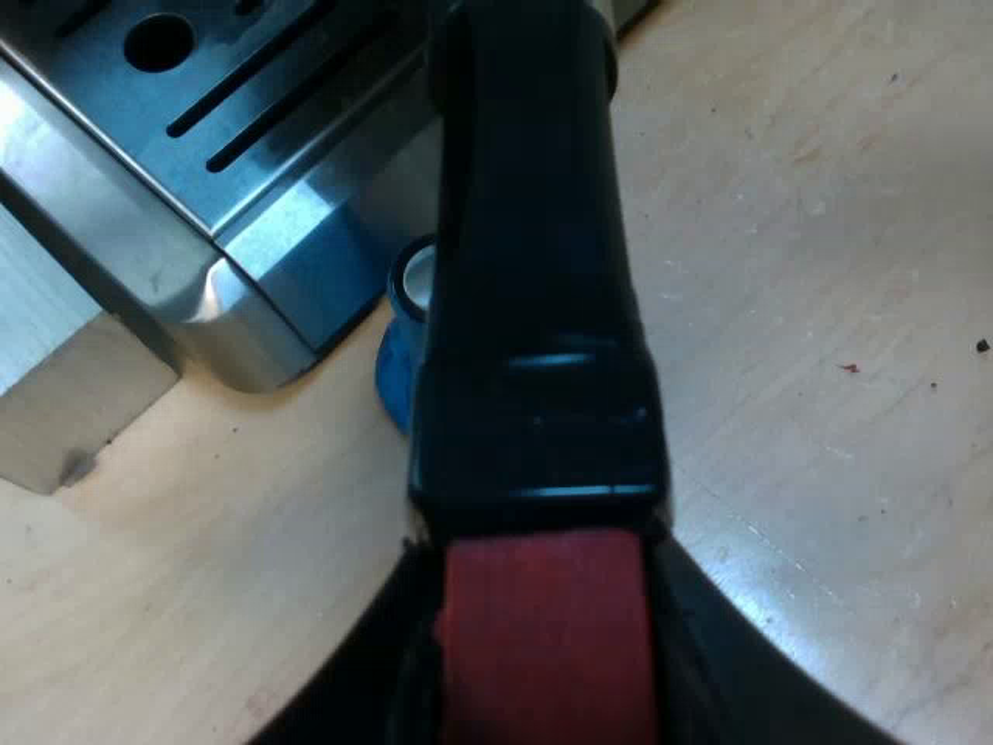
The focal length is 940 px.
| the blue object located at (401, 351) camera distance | 262 millimeters. |
